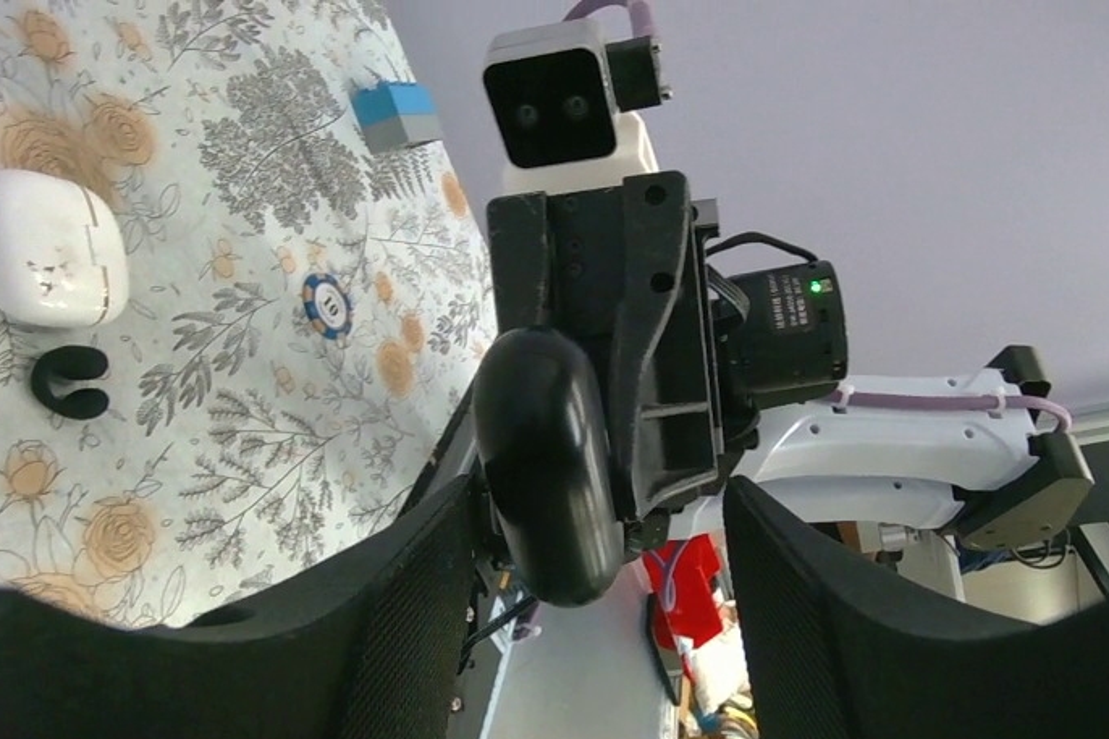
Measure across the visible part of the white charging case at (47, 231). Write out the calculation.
Physical size ~ 5.3 cm
Edge pixels: (47, 175), (47, 327)
Apparent size = 327 - 175 = 152 px
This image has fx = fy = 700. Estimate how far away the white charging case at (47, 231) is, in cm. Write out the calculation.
Depth = focal length * physical size / apparent size = 700 * 5.3 / 152 = 24.4 cm
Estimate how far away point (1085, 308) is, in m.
0.714
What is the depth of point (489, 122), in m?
0.662
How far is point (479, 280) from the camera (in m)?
0.625
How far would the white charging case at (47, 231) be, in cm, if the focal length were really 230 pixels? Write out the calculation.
Depth = focal length * physical size / apparent size = 230 * 5.3 / 152 = 8.0 cm
